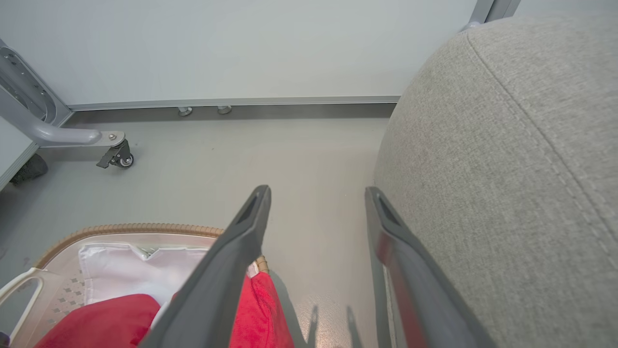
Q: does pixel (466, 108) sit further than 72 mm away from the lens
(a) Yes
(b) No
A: (a) Yes
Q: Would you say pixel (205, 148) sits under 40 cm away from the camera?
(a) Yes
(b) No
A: (b) No
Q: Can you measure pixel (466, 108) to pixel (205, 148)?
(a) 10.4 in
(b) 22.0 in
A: (b) 22.0 in
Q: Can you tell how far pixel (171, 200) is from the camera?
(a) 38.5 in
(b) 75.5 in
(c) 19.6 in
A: (c) 19.6 in
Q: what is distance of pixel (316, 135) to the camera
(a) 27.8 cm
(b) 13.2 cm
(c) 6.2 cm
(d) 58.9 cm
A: (d) 58.9 cm
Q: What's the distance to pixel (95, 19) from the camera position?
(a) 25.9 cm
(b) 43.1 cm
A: (b) 43.1 cm
